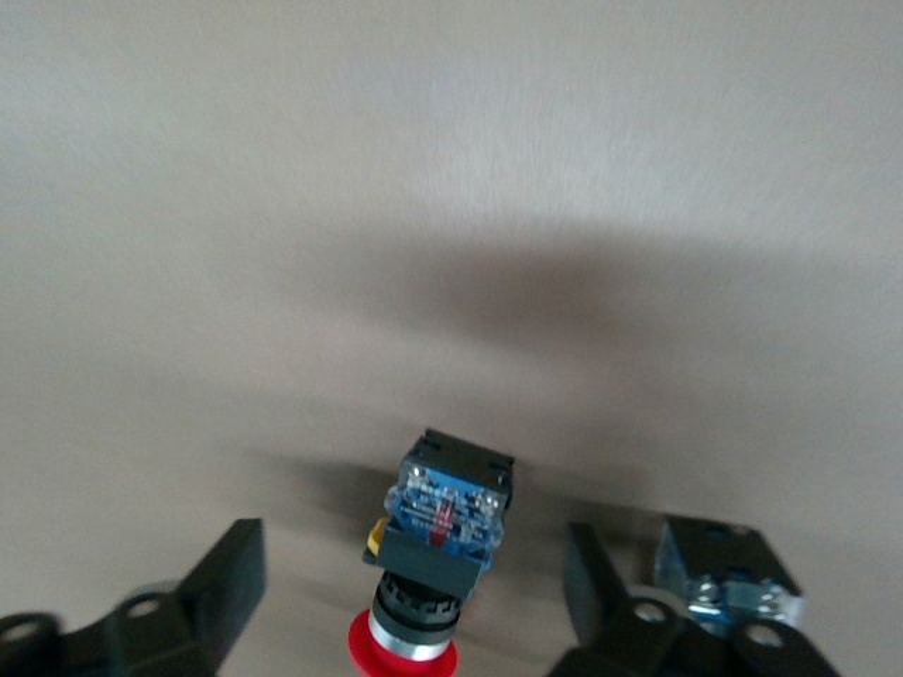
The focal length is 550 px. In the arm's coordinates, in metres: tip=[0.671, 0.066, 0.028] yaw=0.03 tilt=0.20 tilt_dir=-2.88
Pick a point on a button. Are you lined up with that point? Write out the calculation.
Button: pixel (439, 545)
Where the gripper would land: (421, 535)
Offset right in the image ≈ 0.006 m
Offset up in the image ≈ -0.002 m
Image right, in the arm's axes = (cos(yaw), sin(yaw)) = (cos(0.03), sin(0.03)) = (1.000, 0.030)
Image up, in the arm's axes = (-sin(yaw), cos(yaw)) = (-0.030, 1.000)
Move = offset right * image right + offset up * image up = 0.006 * (1.000, 0.030) + (-0.002) * (-0.030, 1.000) = (0.006, -0.002) m
Target = tip + move = (0.671, 0.066) + (0.006, -0.002) = (0.677, 0.064) m
Length of the move = sqrt(0.006^2 + (-0.002)^2) = 0.006 m
Lined up (within 0.02 m)? 0.006 < 0.02, so yes
